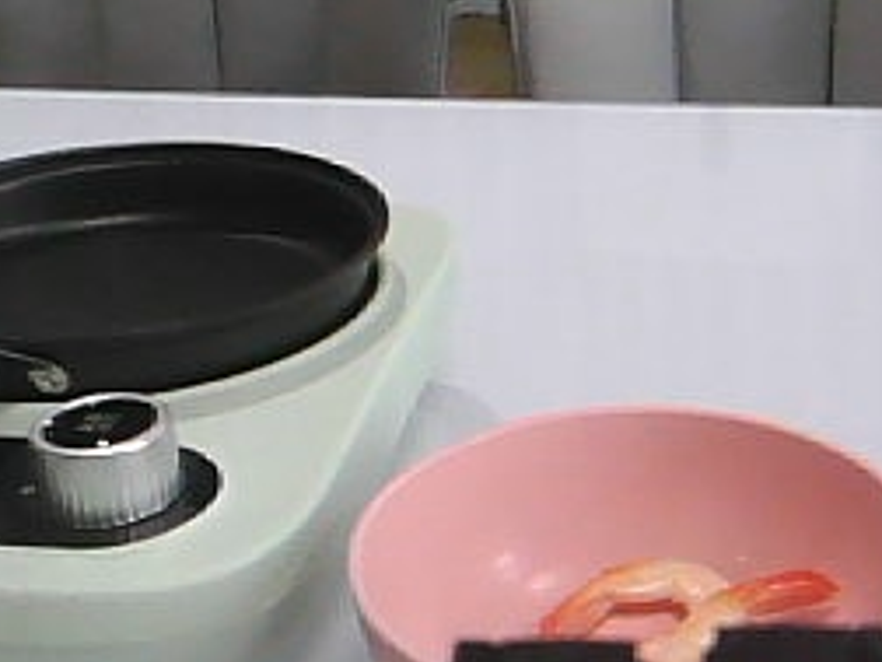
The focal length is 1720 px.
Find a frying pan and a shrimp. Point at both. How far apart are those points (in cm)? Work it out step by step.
Frying pan: pixel (159, 264), depth ≈ 55.8 cm
Shrimp: pixel (649, 586), depth ≈ 44.3 cm
Offset across the image ≈ 17.9 cm
Depth offset = 55.8 - 44.3 = 11.5 cm
Distance = sqrt(offset across the image^2 + depth offset^2) = sqrt(17.9^2 + 11.5^2) = 21.3 cm
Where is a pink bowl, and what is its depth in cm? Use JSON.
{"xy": [498, 523], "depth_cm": 43.5}
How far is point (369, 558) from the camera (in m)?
0.387
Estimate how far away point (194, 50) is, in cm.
181.2
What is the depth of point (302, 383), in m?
0.471
